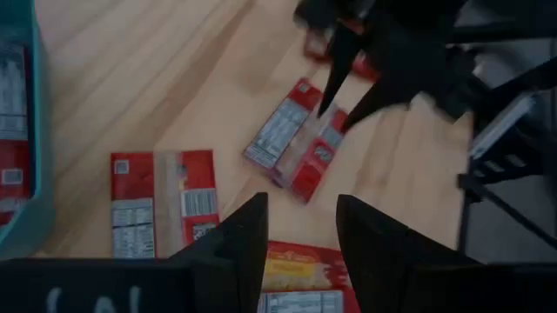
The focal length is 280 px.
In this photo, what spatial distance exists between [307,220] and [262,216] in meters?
0.277

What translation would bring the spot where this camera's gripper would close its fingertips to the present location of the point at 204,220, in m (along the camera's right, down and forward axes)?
(-0.090, 0.045, 0.186)

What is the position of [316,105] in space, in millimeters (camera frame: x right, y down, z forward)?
(51, -76, 400)

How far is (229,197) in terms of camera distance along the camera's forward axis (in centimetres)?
32.5

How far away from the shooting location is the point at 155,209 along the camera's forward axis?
28.1cm

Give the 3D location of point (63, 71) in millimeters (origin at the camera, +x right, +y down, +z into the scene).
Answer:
(-232, -94, 299)

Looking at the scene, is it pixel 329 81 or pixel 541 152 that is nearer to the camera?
pixel 329 81

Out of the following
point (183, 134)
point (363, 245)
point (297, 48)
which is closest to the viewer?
point (363, 245)

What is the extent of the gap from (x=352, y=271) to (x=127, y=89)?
325mm

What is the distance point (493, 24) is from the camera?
1.476 feet

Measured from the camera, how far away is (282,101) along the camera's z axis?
393 millimetres

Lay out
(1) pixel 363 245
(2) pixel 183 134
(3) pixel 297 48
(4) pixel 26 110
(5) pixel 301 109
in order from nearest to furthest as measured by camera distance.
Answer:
1. (1) pixel 363 245
2. (4) pixel 26 110
3. (2) pixel 183 134
4. (5) pixel 301 109
5. (3) pixel 297 48

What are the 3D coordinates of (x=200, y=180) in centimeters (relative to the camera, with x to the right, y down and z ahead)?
(-8.7, 2.3, 30.8)

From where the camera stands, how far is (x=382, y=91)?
276mm

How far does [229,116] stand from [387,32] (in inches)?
8.13

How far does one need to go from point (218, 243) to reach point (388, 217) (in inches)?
1.94

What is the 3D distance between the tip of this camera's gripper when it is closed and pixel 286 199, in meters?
0.245

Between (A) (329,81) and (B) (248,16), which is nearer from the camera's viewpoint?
(A) (329,81)

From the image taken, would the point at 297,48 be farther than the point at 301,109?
Yes

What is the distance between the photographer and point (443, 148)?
1.643 feet

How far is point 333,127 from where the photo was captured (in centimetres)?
39.6

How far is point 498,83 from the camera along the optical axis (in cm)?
55.6

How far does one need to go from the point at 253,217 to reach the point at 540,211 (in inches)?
103.21

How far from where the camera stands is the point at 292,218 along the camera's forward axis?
0.347m

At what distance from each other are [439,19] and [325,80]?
0.224 meters

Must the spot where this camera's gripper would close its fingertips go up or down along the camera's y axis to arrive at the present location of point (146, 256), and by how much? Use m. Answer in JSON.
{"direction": "down", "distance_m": 0.073}

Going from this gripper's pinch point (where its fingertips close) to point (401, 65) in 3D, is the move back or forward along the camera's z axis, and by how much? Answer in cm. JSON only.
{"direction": "forward", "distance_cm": 10.3}
